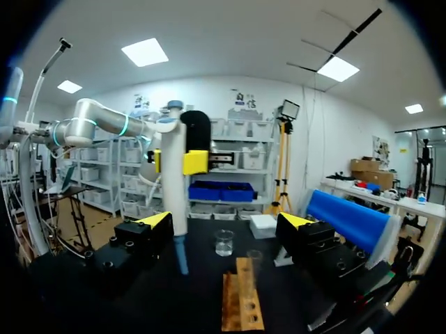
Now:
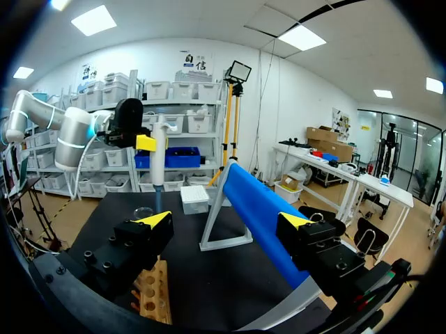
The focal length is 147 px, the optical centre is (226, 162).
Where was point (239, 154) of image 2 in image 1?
[289, 190]
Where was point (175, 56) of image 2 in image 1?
[227, 94]
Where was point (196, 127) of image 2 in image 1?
[251, 164]
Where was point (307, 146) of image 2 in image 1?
[352, 178]
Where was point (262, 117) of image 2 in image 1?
[310, 154]
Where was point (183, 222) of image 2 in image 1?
[256, 244]
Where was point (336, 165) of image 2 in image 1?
[378, 194]
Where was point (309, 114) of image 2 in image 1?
[352, 146]
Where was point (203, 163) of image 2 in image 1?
[255, 198]
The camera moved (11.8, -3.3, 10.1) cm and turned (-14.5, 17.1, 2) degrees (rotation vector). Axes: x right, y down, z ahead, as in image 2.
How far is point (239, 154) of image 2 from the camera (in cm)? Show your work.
In image 1: (289, 190)
Lens distortion: too large to triangulate
Depth by eye ~ 258.9 cm
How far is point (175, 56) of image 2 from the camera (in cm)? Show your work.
In image 1: (227, 94)
Lens distortion: too large to triangulate
Depth by eye ~ 181.3 cm
